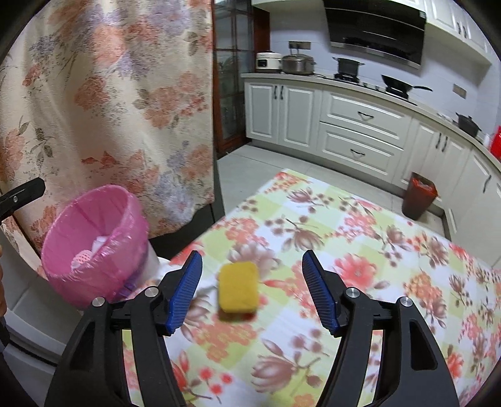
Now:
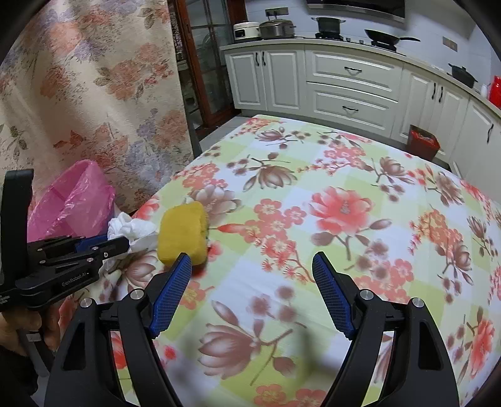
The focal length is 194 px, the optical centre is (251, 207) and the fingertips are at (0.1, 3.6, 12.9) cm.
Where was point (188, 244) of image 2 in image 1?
[248, 300]
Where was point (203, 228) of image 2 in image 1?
[257, 285]
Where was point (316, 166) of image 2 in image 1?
[338, 233]
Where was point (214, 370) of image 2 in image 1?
[264, 388]
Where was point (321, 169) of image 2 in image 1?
[342, 236]
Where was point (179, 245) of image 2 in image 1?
[240, 301]
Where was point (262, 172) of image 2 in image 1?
[297, 236]
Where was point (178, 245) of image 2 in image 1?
[240, 300]
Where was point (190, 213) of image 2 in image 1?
[247, 273]
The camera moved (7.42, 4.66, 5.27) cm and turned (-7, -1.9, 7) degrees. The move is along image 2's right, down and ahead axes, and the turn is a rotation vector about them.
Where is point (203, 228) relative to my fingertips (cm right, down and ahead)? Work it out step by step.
Match in image 1: (257, 285)
Lens distortion: small
Without the rotation = (257, 285) rotated by (7, 1.9, -7) degrees = (271, 257)
Disparity in x = 271 − 203 = 68 px
Pixels from centre = 271 − 251 = 20 px
Depth = (focal length × move right − pixels from centre × move ahead) ÷ disparity = (194 × 7.42 − 20 × 5.27) ÷ 68 = (1439.48 − 105.4) ÷ 68 = 1334.08 ÷ 68 = 19.6 cm
Right of the camera = (x − centre x) × depth ÷ focal length = (203 − 251) × 19.6 ÷ 194 = -4.8 cm
Down from the camera = (y − centre y) × depth ÷ focal length = (228 − 207) × 19.6 ÷ 194 = 2.1 cm
From the fingertips = (right, down, depth) − fingertips = (-4.8, 2.1, 19.6) − (0.1, 3.6, 12.9) = (-4.9, -1.5, 6.7) cm
If I closed now, would that point be between the fingertips? no
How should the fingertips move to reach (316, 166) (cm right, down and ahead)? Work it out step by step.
Match in image 1: (338, 233)
Lens distortion: too large to triangulate
Depth by eye ≈ 26.2 cm
Right of the camera ≈ 9.2 cm
Down from the camera ≈ -5.8 cm
From the fingertips = (right, down, depth) − fingertips = (9.2, -5.8, 26.2) − (0.1, 3.6, 12.9) = (9.1, -9.4, 13.3) cm
If I closed now, would that point be between the fingertips? no
